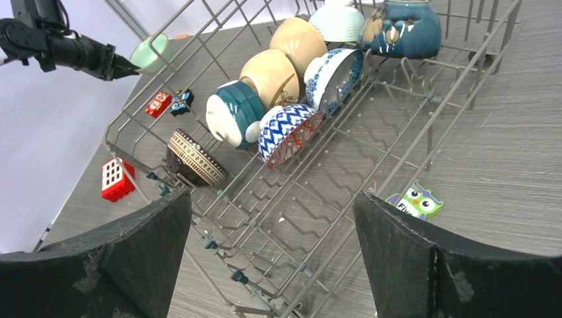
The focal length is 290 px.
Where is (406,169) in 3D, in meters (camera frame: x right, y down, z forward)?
(0.190, 0.010, 0.422)

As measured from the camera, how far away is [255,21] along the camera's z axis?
0.775 metres

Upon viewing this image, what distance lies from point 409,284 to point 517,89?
0.474 m

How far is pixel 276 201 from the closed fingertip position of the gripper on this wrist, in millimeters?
335

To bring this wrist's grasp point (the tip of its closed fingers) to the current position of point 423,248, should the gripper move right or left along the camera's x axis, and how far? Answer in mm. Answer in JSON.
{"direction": "right", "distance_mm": 44}

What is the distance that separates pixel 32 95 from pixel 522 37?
1031mm

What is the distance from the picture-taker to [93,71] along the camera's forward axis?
615mm

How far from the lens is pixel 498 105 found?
0.415 meters

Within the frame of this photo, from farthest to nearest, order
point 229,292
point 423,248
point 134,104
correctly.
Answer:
point 134,104 > point 229,292 > point 423,248

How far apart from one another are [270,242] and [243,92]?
0.779ft

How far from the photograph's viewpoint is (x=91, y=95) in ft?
2.724

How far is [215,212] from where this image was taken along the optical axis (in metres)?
0.517

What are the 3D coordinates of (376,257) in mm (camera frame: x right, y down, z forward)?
(40, 39, 117)

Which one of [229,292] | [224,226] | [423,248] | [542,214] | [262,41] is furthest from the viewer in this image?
[262,41]

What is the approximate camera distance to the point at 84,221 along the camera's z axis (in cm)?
64.8

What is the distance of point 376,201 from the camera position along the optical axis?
12.3 centimetres

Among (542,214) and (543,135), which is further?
(543,135)

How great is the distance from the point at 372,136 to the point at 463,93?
0.153 metres

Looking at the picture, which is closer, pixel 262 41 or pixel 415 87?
pixel 415 87

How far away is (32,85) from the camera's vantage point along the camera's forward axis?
701 mm

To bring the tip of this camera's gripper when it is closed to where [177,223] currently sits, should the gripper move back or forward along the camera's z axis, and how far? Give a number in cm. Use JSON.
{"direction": "back", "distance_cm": 2.1}

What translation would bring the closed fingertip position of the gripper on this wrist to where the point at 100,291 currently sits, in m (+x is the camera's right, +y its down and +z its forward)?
(-0.043, 0.015, -0.076)

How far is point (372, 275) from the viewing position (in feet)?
0.403

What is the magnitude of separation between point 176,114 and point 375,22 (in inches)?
19.36

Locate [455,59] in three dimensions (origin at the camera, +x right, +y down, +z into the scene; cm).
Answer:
(30.0, -17.3, 47.7)

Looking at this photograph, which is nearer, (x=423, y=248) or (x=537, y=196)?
(x=423, y=248)

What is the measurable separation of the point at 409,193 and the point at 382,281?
0.308 m
